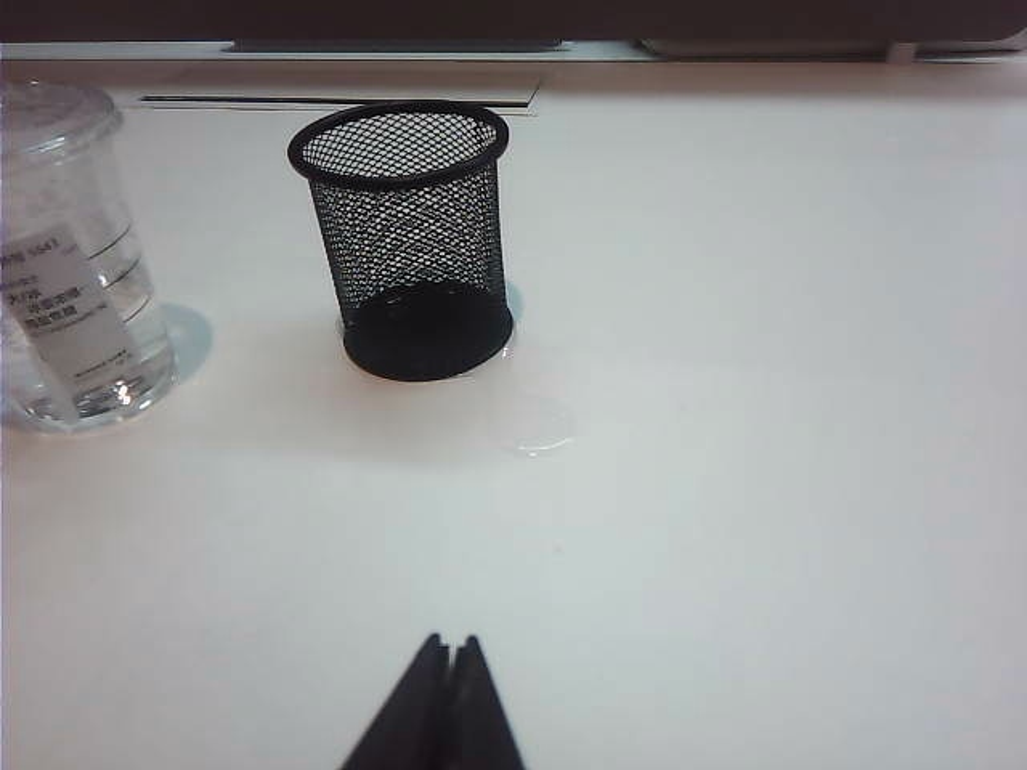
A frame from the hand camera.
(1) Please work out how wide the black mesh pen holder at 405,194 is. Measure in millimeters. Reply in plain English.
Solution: The black mesh pen holder at 405,194: about 75 mm.
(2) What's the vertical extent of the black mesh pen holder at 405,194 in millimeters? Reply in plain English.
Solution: It stands 98 mm high.
